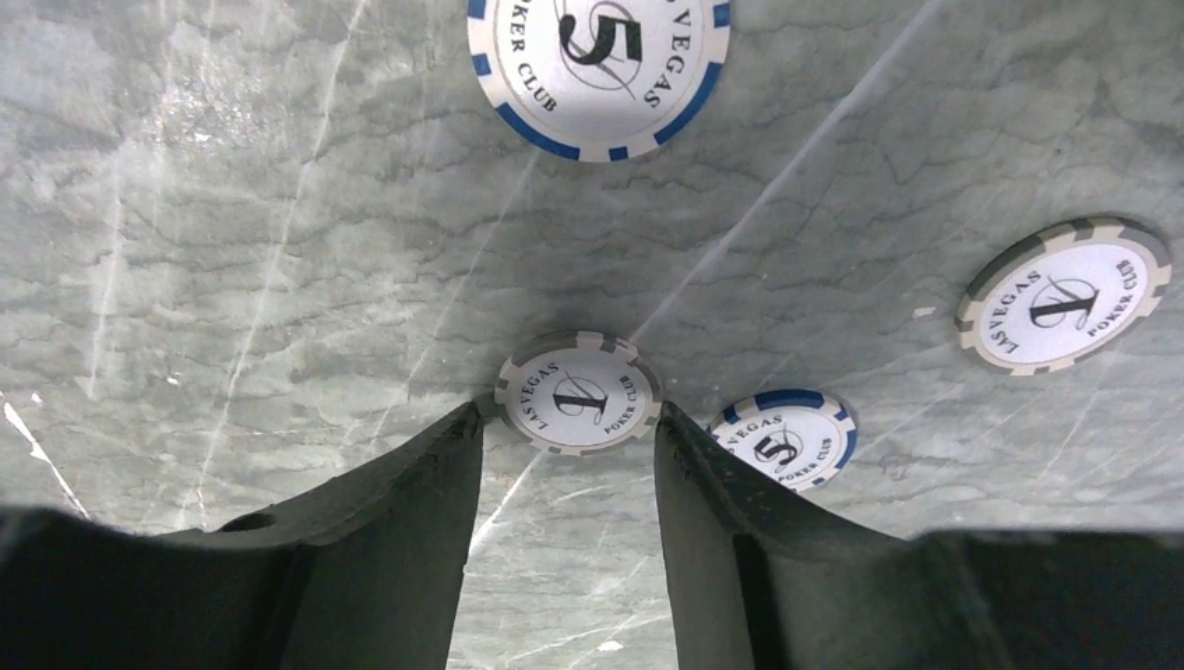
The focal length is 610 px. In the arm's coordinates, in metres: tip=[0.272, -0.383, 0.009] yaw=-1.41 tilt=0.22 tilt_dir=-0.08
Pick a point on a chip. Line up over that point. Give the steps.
Chip: pixel (1074, 285)
Where the gripper would land: (565, 409)
Gap right in the image ≈ 0.105 m
Gap up in the image ≈ 0.040 m
Image right, in the arm's axes = (cos(yaw), sin(yaw)) = (cos(-1.41), sin(-1.41)) = (0.160, -0.987)
Image up, in the arm's axes = (-sin(yaw), cos(yaw)) = (0.987, 0.160)
Move = gap right × image right + gap up × image up = 0.105 × (0.160, -0.987) + 0.040 × (0.987, 0.160) = (0.056, -0.097) m
Target = tip + move = (0.272, -0.383) + (0.056, -0.097) = (0.328, -0.480) m
Length of the move = √(0.056² + (-0.097)²) = 0.112 m
Already lined up (within 0.02 m)? 0.112 ≥ 0.02, so no
